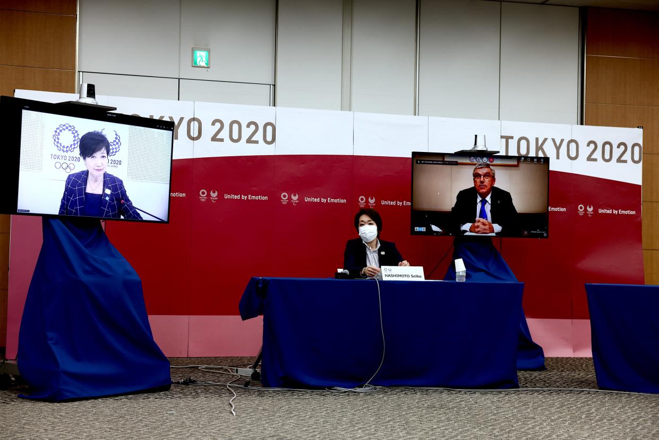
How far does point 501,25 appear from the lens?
7.25 metres

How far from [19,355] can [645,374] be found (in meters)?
3.72

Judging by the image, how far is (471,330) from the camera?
13.8 ft

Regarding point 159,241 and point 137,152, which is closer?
point 137,152

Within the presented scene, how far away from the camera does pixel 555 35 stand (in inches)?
287

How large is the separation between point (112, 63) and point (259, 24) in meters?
1.49

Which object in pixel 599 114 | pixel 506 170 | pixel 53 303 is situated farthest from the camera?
pixel 599 114

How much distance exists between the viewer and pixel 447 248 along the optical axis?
615 centimetres

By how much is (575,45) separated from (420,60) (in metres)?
1.75

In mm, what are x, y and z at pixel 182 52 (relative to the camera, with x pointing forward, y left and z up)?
(6656, 1445, 1652)

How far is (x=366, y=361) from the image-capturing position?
13.6 feet

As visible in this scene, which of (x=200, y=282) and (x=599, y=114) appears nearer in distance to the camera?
(x=200, y=282)

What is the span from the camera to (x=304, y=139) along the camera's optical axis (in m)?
5.90

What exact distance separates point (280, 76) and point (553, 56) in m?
2.96

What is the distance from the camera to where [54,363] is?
361cm

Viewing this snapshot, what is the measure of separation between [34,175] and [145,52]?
10.5 ft

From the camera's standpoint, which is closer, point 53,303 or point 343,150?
point 53,303

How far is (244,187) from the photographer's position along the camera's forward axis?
578 centimetres

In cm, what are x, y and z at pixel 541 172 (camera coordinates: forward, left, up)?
(563, -177, 39)

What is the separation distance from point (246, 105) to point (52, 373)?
9.68 ft

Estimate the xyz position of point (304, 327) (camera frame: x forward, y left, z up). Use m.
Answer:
(4.05, 0.15, -0.64)

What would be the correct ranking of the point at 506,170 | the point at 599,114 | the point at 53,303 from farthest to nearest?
1. the point at 599,114
2. the point at 506,170
3. the point at 53,303

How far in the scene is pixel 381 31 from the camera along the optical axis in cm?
700
